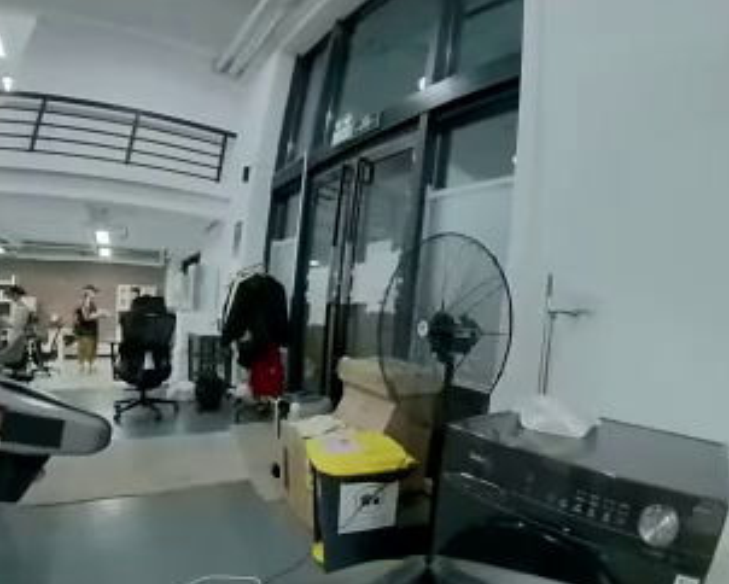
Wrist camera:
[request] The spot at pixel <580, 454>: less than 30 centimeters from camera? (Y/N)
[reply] N
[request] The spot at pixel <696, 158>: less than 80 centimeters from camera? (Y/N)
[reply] N
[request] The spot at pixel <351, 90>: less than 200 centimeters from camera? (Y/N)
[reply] N
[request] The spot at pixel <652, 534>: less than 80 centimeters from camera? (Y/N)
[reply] Y
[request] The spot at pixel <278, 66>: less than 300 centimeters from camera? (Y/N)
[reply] N
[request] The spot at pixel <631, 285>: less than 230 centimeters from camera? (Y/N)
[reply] Y
